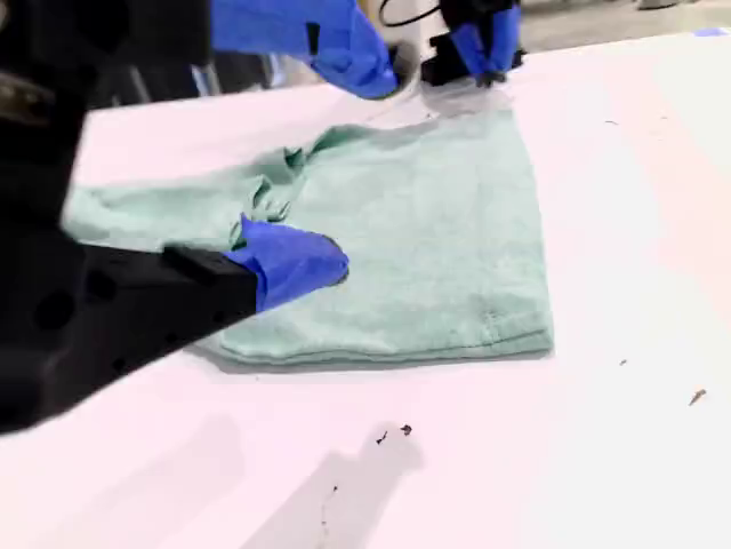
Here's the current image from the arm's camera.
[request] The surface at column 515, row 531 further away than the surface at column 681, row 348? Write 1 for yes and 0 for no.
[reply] 0
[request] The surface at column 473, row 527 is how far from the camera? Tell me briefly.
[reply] About 4 inches from the camera.
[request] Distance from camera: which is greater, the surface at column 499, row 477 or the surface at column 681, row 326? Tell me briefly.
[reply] The surface at column 681, row 326 is deeper.
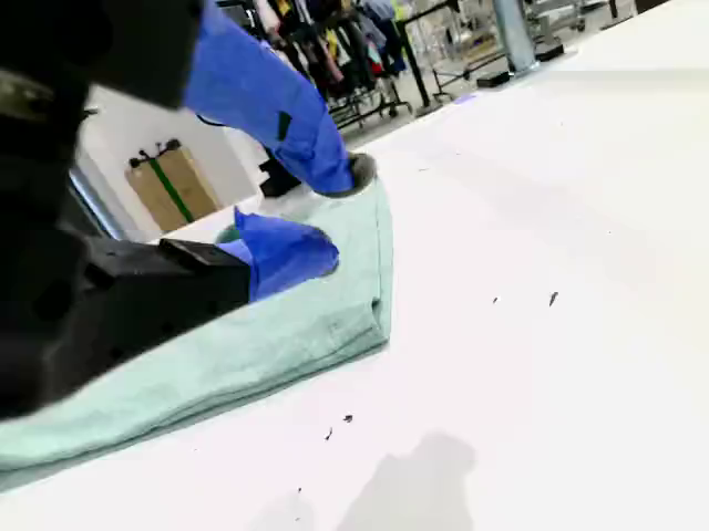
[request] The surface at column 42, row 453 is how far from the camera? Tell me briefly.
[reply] About 8 inches from the camera.
